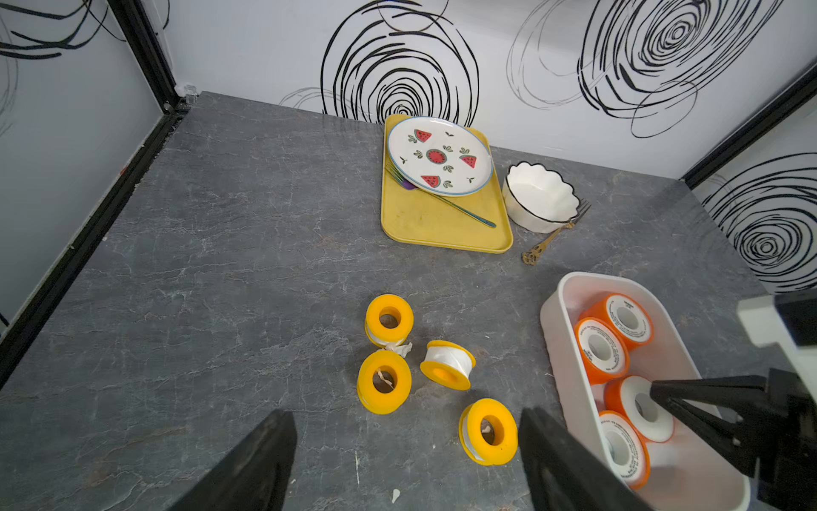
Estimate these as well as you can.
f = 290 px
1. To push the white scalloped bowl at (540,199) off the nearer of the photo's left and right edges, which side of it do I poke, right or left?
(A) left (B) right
A
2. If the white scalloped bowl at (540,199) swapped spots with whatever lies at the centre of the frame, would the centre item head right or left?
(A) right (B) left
A
